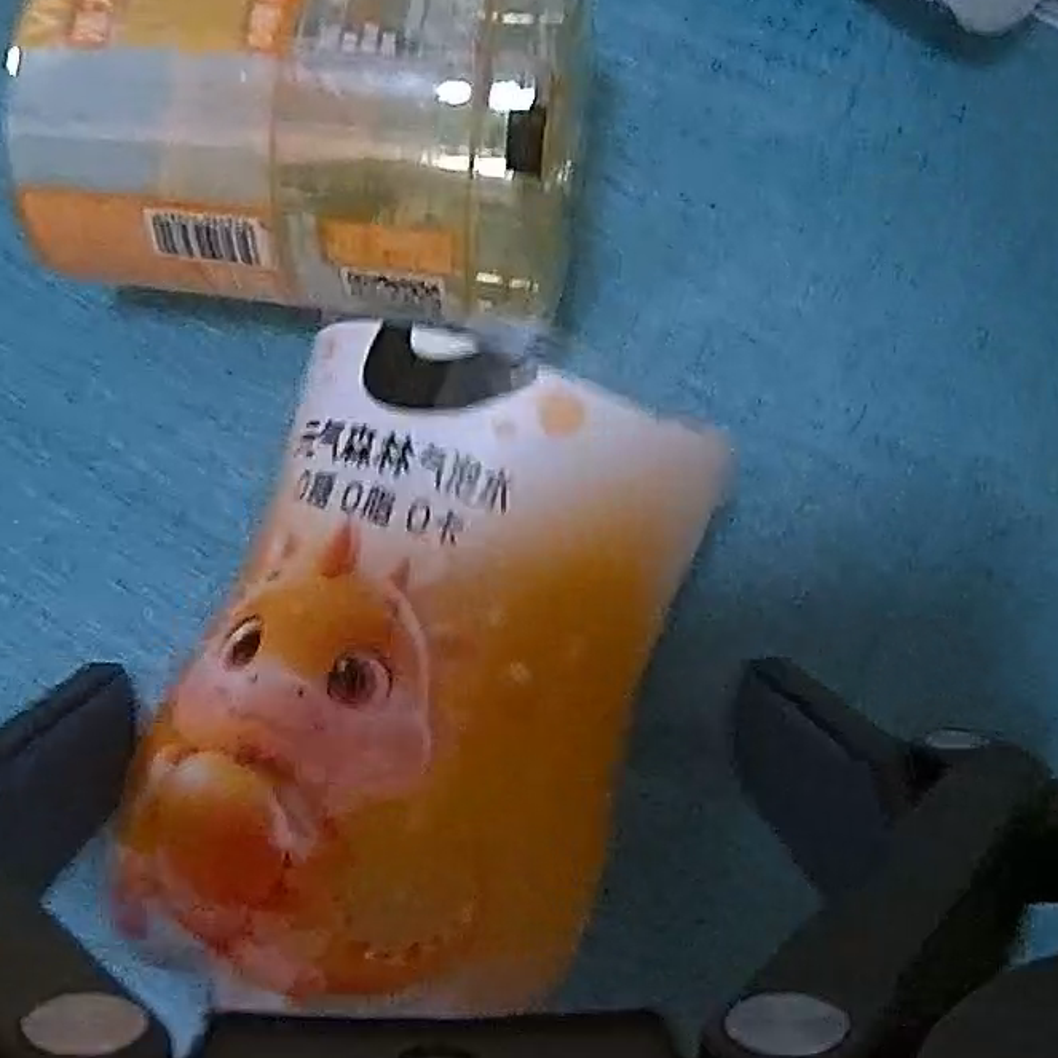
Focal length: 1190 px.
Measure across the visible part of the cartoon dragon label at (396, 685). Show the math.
Physical size: about 4.9 cm
Opposite edges: (212, 624), (618, 760)
Size in pixels = sqrt((618 - 212)^2 + (760 - 624)^2) = 428 px
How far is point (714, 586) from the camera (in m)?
0.179
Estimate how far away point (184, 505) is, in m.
0.191
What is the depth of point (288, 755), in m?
0.120
